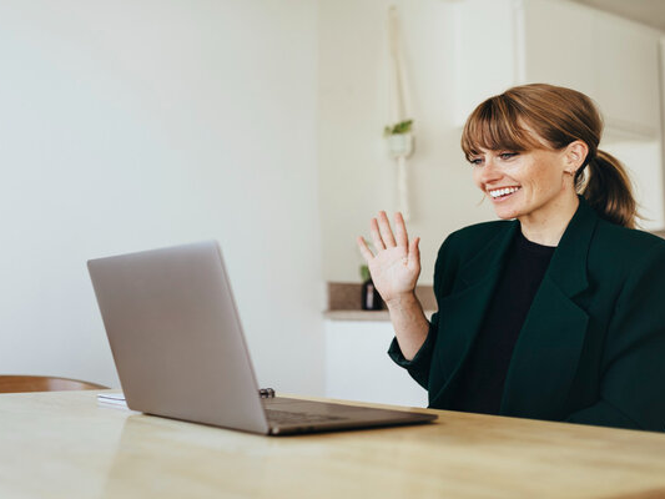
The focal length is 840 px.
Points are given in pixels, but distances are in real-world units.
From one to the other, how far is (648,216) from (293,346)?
7.06 feet

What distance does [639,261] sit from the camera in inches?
53.2

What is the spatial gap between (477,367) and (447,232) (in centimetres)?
223

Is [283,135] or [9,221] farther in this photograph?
[283,135]

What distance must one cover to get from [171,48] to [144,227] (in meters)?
0.66

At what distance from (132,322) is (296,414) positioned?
24 centimetres

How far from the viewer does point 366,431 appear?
0.93 meters

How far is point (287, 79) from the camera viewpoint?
331 cm

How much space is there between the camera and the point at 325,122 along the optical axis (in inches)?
134

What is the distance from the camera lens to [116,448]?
2.69 ft

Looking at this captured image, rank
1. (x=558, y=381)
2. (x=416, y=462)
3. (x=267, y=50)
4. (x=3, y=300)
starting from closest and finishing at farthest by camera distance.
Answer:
(x=416, y=462) < (x=558, y=381) < (x=3, y=300) < (x=267, y=50)

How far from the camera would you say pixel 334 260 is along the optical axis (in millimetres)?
3405

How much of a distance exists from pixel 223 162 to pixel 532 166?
173cm

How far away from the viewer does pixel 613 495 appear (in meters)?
0.59

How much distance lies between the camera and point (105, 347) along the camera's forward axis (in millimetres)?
2765

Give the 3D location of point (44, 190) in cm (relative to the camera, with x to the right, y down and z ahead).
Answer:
(-92, -19, 265)

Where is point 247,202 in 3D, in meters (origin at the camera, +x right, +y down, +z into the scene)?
(-0.32, -0.18, 3.15)

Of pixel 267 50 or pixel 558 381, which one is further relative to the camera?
pixel 267 50

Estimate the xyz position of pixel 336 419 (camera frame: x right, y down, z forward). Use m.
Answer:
(0.00, 0.20, 0.96)

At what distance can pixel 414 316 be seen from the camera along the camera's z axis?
1559mm

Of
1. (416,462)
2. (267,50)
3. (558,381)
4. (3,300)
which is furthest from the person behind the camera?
(267,50)

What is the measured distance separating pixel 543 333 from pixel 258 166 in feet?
6.49

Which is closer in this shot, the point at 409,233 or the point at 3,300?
the point at 3,300
